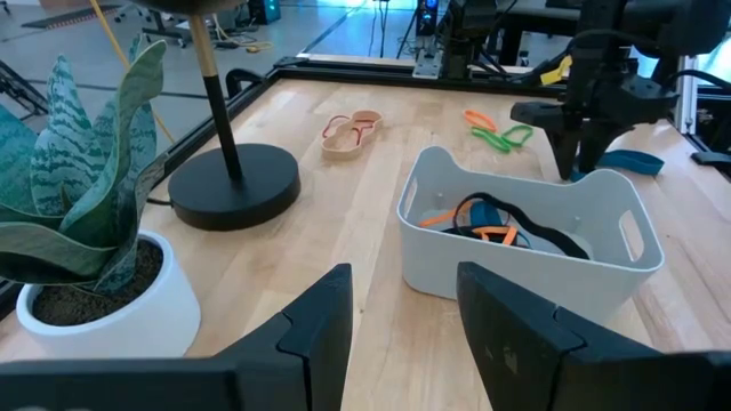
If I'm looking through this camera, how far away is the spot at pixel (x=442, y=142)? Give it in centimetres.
Estimated at 55.9cm.

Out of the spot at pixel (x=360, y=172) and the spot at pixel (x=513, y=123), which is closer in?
Going with the spot at pixel (x=360, y=172).

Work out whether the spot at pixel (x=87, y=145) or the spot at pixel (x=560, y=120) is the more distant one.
the spot at pixel (x=560, y=120)

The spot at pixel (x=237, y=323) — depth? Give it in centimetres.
Its depth is about 31.4cm.

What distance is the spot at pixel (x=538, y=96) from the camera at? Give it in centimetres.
The spot at pixel (x=538, y=96) sits about 70.0cm away.

